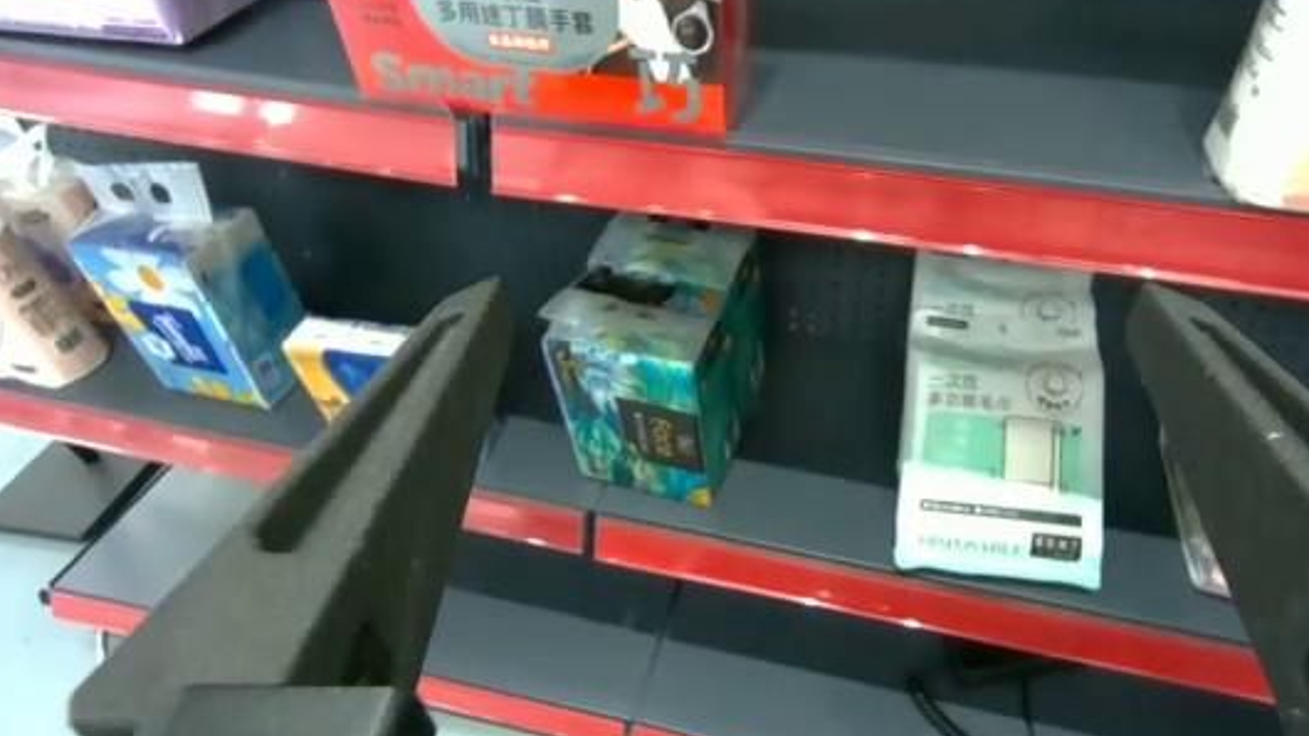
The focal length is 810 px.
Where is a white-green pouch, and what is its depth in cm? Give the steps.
Location: (1003, 408)
Edge pixels: (905, 414), (1102, 429)
Apparent size = sqrt((1102 - 905)**2 + (429 - 414)**2) = 198 px
Actual size ~ 16.5 cm
Distance from the camera = focal length * actual size / apparent size = 810 * 16.5 / 198 = 67.5 cm
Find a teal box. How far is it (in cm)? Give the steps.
Location: (186, 277)
Edge pixels: (151, 218), (275, 399)
Apparent size = sqrt((275 - 151)**2 + (399 - 218)**2) = 219 px
Actual size ~ 18.7 cm
Distance from the camera = focal length * actual size / apparent size = 810 * 18.7 / 219 = 69.2 cm
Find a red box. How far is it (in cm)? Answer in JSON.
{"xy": [544, 1], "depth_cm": 41.9}
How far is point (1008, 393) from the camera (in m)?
0.690
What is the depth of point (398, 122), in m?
0.471
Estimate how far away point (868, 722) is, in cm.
90.5
